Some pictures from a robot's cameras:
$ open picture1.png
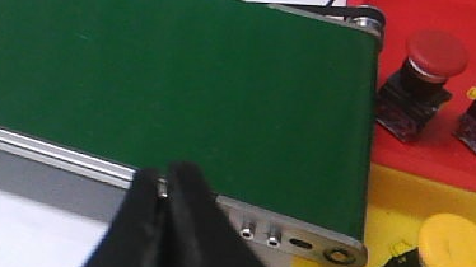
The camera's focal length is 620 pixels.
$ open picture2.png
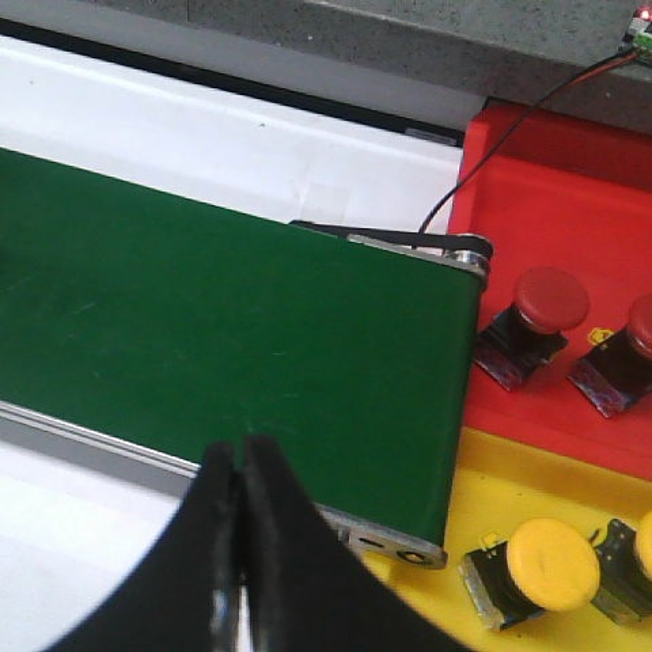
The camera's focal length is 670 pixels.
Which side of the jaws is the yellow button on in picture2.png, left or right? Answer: right
